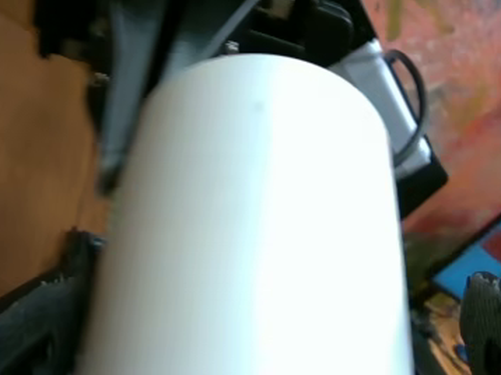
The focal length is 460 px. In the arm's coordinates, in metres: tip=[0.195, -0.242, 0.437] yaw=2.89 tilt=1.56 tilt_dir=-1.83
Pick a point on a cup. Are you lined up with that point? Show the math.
Cup: pixel (260, 223)
Going straight down, the gripper lands: below the picture
Gap right in the picture ≈ -0.018 m
Gap up in the picture ≈ -0.008 m (measured parallel to the ground, though from here the point appears above the landing spot)
Picture right, in the arm's axes = (cos(yaw), sin(yaw)) = (cos(2.89), sin(2.89)) = (-0.969, 0.249)
Picture up, in the arm's axes = (-sin(yaw), cos(yaw)) = (-0.249, -0.969)
Move = gap right × picture right + gap up × picture up = -0.018 × (-0.969, 0.249) + (-0.008) × (-0.249, -0.969) = (0.019, 0.003) m
New position = tip + move = (0.195, -0.242) + (0.019, 0.003) = (0.214, -0.239) m
Distance to move = √(0.019² + 0.003²) = 0.019 m
Lined up (within 0.02 m)? 0.019 < 0.02, so yes
